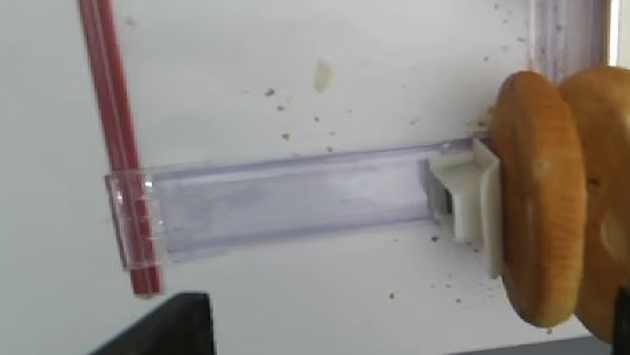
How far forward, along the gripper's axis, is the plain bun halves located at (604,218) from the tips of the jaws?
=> ~9.6 centimeters.
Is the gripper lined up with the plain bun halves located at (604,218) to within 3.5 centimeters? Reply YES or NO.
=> NO.
